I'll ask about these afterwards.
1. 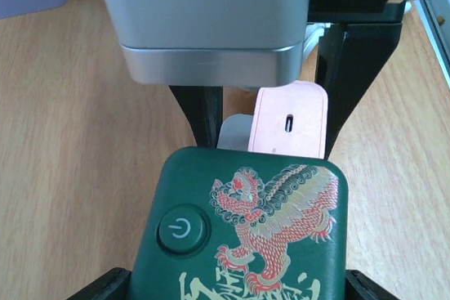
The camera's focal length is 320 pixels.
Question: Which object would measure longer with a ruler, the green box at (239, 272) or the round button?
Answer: green box

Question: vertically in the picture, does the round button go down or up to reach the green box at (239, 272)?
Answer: down

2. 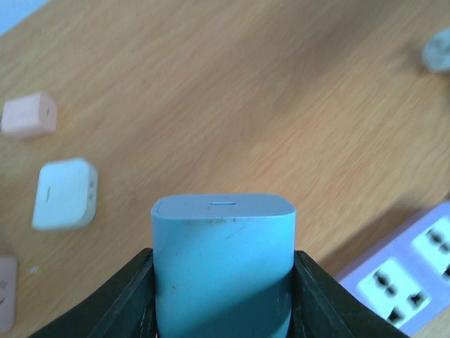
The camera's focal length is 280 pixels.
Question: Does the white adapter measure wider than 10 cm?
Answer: no

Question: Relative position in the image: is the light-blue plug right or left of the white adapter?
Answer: right

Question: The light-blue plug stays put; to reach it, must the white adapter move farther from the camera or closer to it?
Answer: closer

